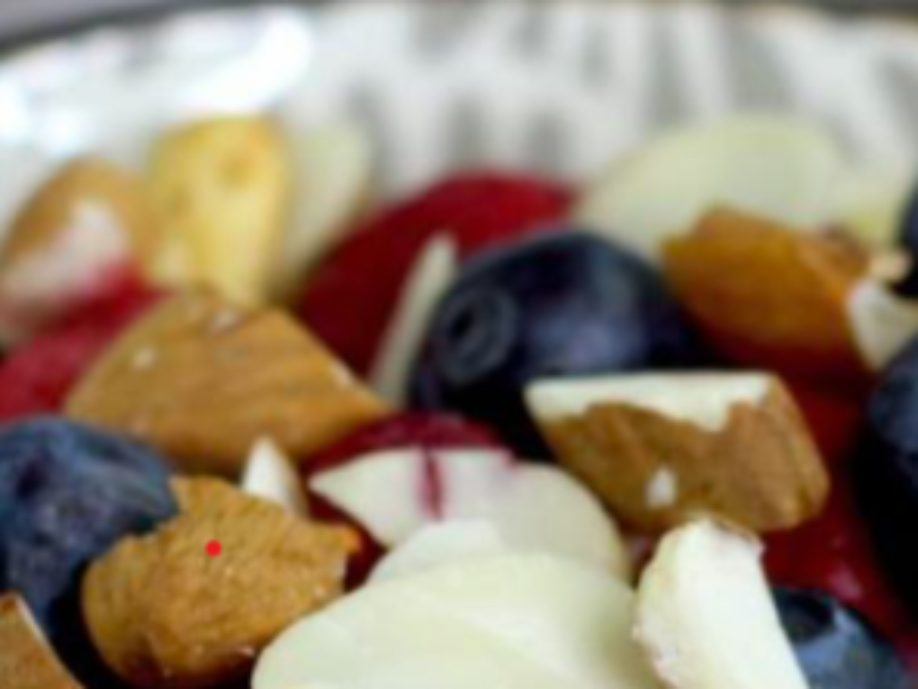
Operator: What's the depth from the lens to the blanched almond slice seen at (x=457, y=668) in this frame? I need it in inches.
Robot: ~7.7 in
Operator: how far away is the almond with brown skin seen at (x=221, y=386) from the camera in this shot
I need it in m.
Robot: ~0.216 m
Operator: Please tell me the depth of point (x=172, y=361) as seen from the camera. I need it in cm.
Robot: ~21.8 cm
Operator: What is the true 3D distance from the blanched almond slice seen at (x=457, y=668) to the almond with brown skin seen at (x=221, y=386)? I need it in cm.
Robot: ~2.8 cm
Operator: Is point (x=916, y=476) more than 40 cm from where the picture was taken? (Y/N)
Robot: N
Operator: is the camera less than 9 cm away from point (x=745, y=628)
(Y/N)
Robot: N
